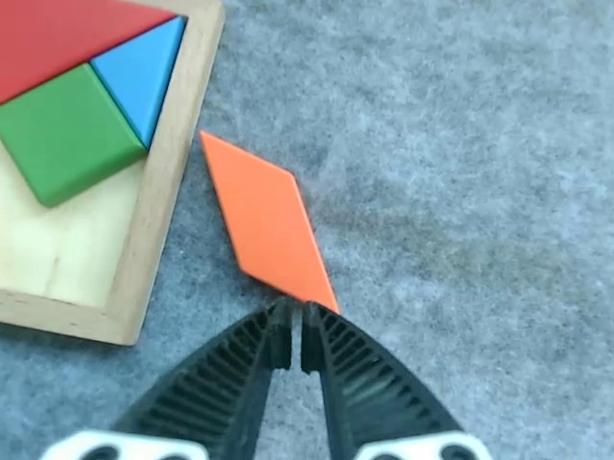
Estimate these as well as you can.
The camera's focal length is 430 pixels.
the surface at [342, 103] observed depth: 157 mm
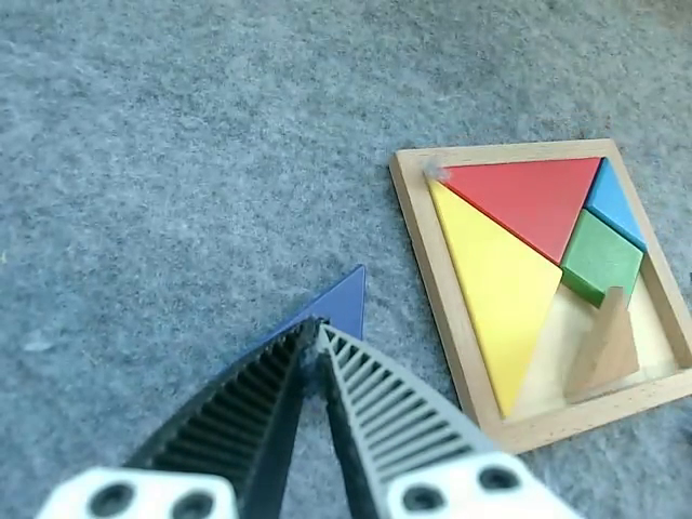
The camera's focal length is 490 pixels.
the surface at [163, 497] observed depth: 69 mm
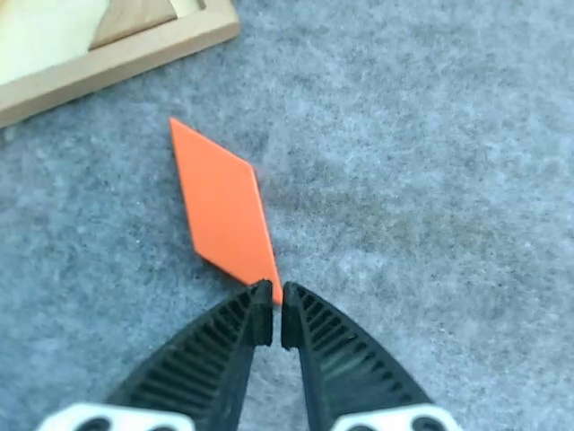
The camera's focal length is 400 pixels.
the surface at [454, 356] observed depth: 143 mm
